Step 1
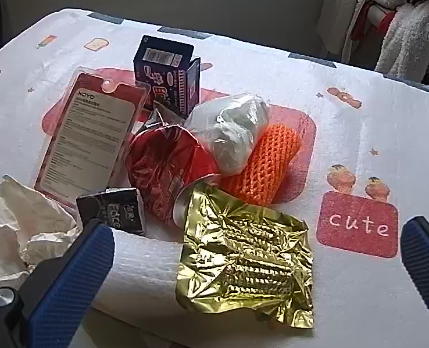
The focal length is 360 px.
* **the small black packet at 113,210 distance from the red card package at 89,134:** 98 millimetres
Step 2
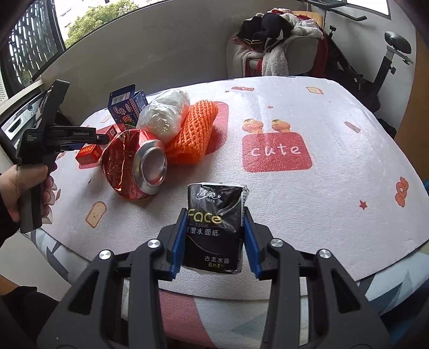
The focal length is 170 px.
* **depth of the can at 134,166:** 169 millimetres
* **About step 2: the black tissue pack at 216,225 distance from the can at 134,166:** 118 millimetres
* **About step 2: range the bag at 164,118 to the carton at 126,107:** 159 millimetres
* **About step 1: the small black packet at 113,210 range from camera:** 351 millimetres
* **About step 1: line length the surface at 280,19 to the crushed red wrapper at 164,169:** 1163 millimetres
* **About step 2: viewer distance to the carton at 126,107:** 288 millimetres
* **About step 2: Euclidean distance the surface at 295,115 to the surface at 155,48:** 1070 millimetres
